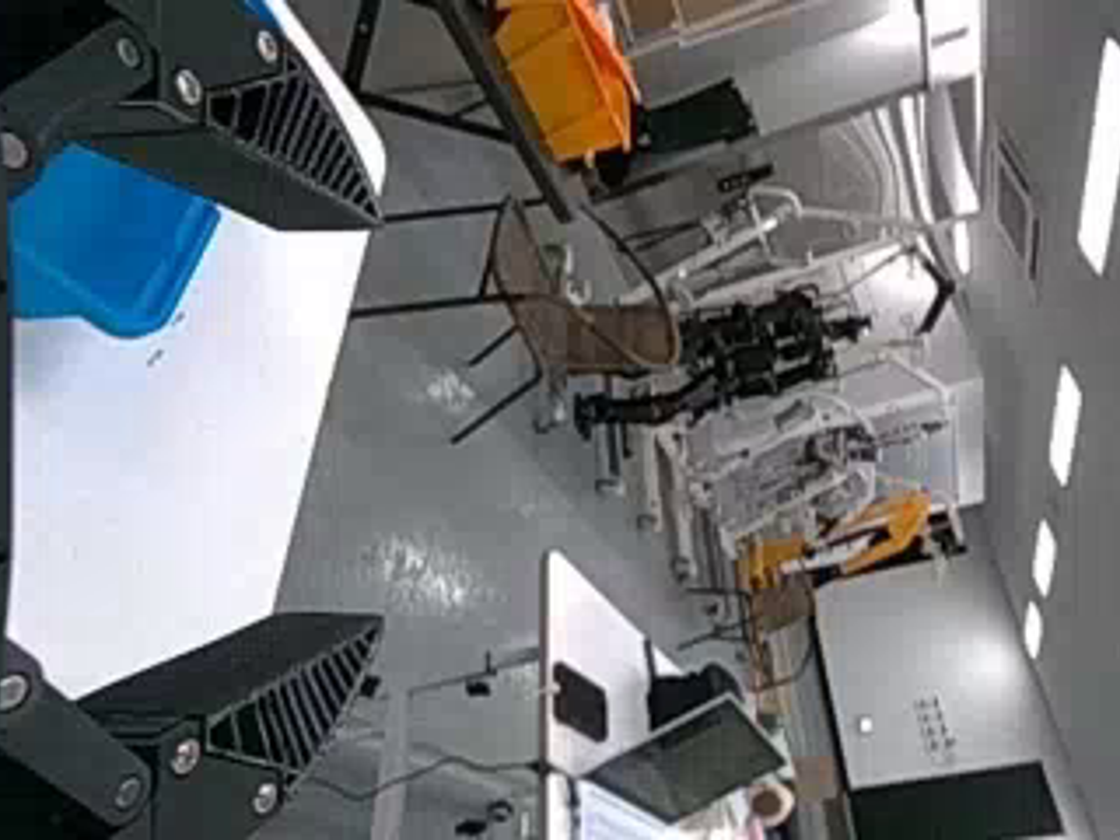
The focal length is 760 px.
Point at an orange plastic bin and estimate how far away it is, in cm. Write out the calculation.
Location: (568, 64)
Edges: (527, 95), (613, 49)
Size in pixels = √((613 − 527)² + (95 − 49)²) = 98 px
Actual size ≈ 18.5 cm
Distance from the camera = focal length × actual size / size in pixels = 760 × 18.5 / 98 = 143.5 cm
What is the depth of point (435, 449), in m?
2.370
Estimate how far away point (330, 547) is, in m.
1.809
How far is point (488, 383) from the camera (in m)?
2.848
